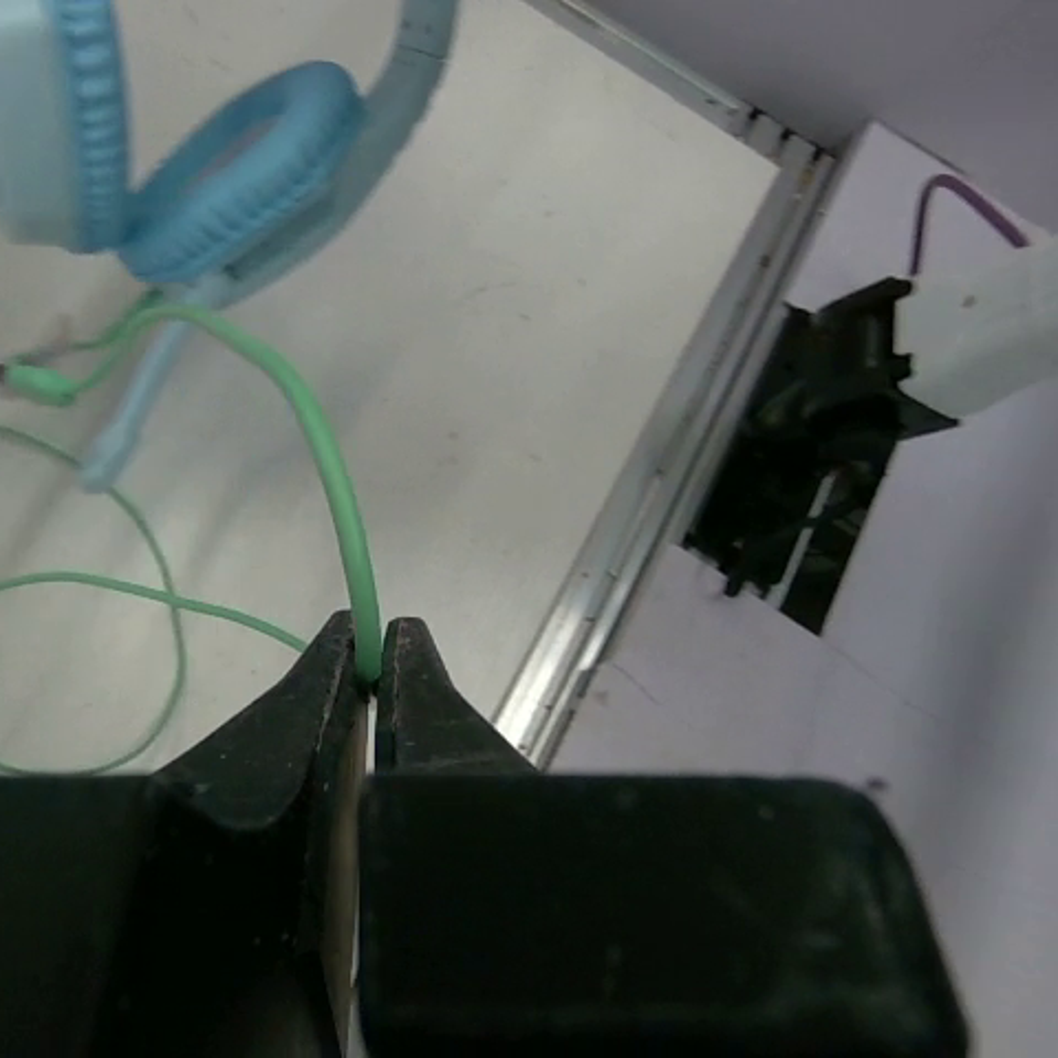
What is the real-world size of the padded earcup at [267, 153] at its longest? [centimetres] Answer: 11.3 centimeters
